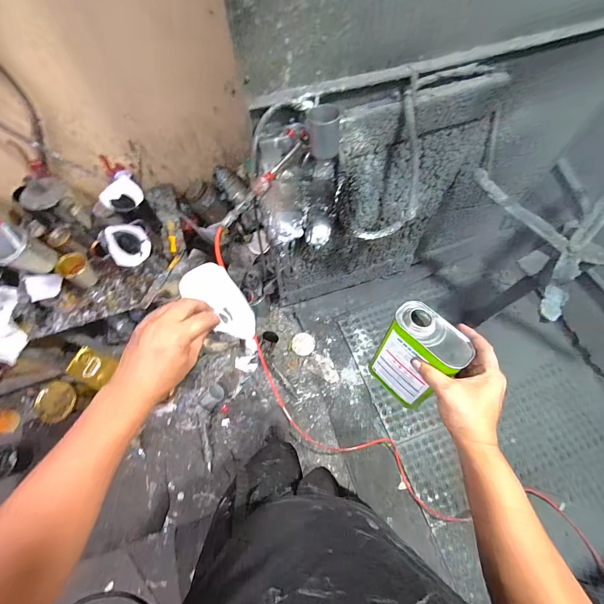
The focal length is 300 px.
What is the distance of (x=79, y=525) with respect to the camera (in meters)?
0.296

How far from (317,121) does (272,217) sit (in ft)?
0.728

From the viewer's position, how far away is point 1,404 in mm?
1349

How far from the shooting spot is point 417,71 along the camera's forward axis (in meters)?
0.686

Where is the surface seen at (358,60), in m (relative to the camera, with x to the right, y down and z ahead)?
(0.122, -0.520, 0.643)

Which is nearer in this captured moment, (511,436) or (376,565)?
(376,565)

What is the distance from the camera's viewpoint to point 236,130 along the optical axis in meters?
1.160

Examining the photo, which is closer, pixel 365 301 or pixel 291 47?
pixel 291 47

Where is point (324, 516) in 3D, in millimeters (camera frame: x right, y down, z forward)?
(27, 255, 354)

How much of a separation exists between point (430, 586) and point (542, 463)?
137.4cm

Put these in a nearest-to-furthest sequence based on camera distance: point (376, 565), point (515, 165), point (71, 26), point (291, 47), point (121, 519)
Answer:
point (376, 565) → point (291, 47) → point (71, 26) → point (121, 519) → point (515, 165)

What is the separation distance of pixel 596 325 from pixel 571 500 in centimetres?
72.4

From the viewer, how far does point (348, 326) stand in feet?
5.009

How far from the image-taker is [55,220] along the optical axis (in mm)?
1027

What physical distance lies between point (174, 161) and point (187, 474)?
4.235 feet

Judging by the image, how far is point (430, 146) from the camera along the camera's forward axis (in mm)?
884

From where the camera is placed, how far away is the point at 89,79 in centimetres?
89.5

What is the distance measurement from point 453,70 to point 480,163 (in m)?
0.448

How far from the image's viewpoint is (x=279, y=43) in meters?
0.574

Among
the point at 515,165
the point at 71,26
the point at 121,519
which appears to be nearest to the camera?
the point at 71,26

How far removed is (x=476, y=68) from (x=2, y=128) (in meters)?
1.354

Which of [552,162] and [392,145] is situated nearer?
[392,145]

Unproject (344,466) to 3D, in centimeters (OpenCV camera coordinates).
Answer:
(17.9, 69.2, 125.6)
